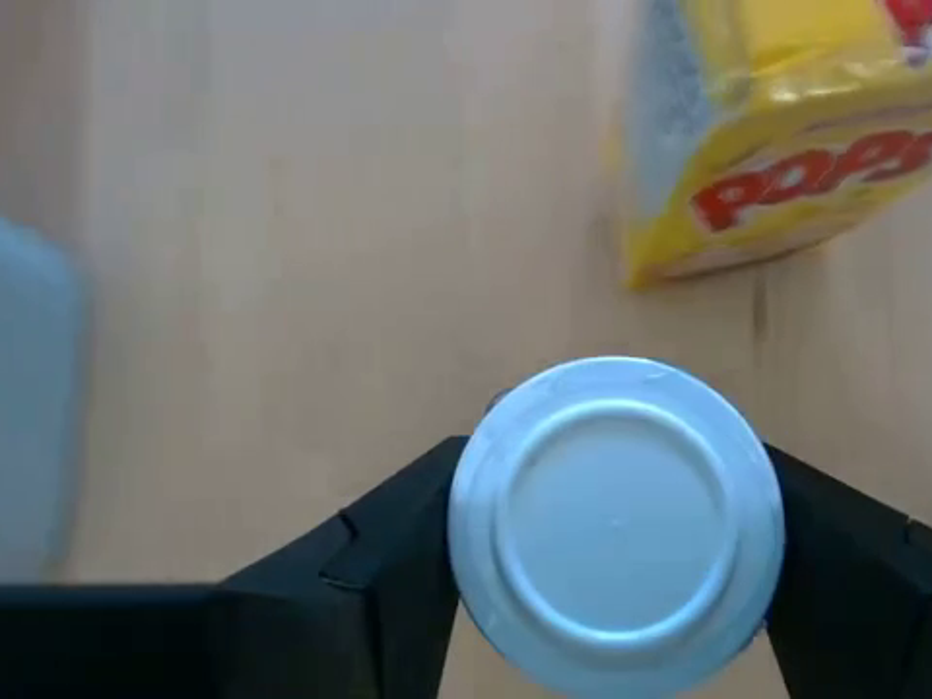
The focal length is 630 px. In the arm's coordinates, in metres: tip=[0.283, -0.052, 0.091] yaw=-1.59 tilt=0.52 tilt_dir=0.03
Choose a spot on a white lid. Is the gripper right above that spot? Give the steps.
White lid: at (616, 523)
Where the gripper would land: (599, 465)
Gap right in the picture ≈ 0.000 m
Gap up in the picture ≈ -0.007 m
Picture right, in the arm's axes = (cos(yaw), sin(yaw)) = (cos(-1.59), sin(-1.59)) = (-0.019, -1.000)
Picture up, in the arm's axes = (-sin(yaw), cos(yaw)) = (1.000, -0.019)
Move = gap right × picture right + gap up × picture up = 0.000 × (-0.019, -1.000) + (-0.007) × (1.000, -0.019) = (-0.007, 0.000) m
New position = tip + move = (0.283, -0.052) + (-0.007, 0.000) = (0.276, -0.052) m
Length of the move = √((-0.007)² + 0.000²) = 0.007 m
Lined up (within 0.02 m)? 0.007 < 0.02, so yes
